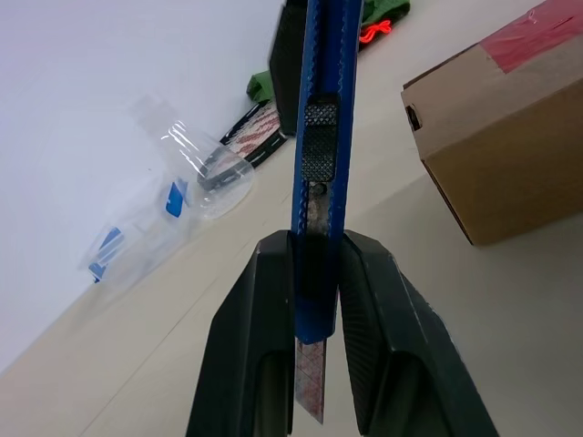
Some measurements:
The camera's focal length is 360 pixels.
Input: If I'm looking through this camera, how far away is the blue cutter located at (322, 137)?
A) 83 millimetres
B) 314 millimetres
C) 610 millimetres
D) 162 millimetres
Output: A)
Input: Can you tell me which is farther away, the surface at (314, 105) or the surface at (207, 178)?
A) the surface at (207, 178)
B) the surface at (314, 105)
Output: A)
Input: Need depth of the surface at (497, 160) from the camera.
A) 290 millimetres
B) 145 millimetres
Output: B)
